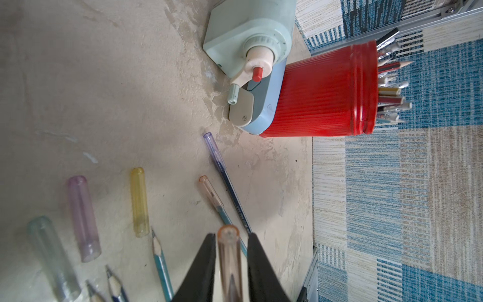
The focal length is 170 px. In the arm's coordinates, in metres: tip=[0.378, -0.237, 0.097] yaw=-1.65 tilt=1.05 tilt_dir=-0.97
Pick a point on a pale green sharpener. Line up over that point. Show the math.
Pale green sharpener: pixel (247, 24)
Spot straight below the gripper: (158, 217)
Gap right in the image ≈ 0.036 m
Gap up in the image ≈ 0.155 m
Image right, in the arm's axes = (cos(yaw), sin(yaw)) = (cos(-1.65), sin(-1.65)) = (-0.079, -0.997)
Image up, in the arm's axes = (-sin(yaw), cos(yaw)) = (0.997, -0.079)
Move = gap right × image right + gap up × image up = 0.036 × (-0.079, -0.997) + 0.155 × (0.997, -0.079) = (0.152, -0.048) m
Goal = tip + move = (0.378, -0.237) + (0.152, -0.048) = (0.530, -0.285) m
Distance to move = √(0.152² + (-0.048)²) = 0.159 m
Already lined up (within 0.02 m)? 0.159 ≥ 0.02, so no
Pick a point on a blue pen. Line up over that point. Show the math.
Blue pen: pixel (210, 142)
Spot straight below the gripper: (158, 217)
Gap right in the image ≈ 0.049 m
Gap up in the image ≈ 0.064 m
Image right, in the arm's axes = (cos(yaw), sin(yaw)) = (cos(-1.65), sin(-1.65)) = (-0.079, -0.997)
Image up, in the arm's axes = (-sin(yaw), cos(yaw)) = (0.997, -0.079)
Move = gap right × image right + gap up × image up = 0.049 × (-0.079, -0.997) + 0.064 × (0.997, -0.079) = (0.060, -0.054) m
Goal = tip + move = (0.378, -0.237) + (0.060, -0.054) = (0.438, -0.291) m
Distance to move = √(0.060² + (-0.054)²) = 0.081 m
Already lined up (within 0.02 m)? 0.081 ≥ 0.02, so no
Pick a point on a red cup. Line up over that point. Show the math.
Red cup: pixel (327, 99)
Spot straight below the gripper: (158, 217)
Gap right in the image ≈ 0.136 m
Gap up in the image ≈ 0.112 m
Image right, in the arm's axes = (cos(yaw), sin(yaw)) = (cos(-1.65), sin(-1.65)) = (-0.079, -0.997)
Image up, in the arm's axes = (-sin(yaw), cos(yaw)) = (0.997, -0.079)
Move = gap right × image right + gap up × image up = 0.136 × (-0.079, -0.997) + 0.112 × (0.997, -0.079) = (0.101, -0.144) m
Goal = tip + move = (0.378, -0.237) + (0.101, -0.144) = (0.479, -0.381) m
Distance to move = √(0.101² + (-0.144)²) = 0.176 m
Already lined up (within 0.02 m)? 0.176 ≥ 0.02, so no
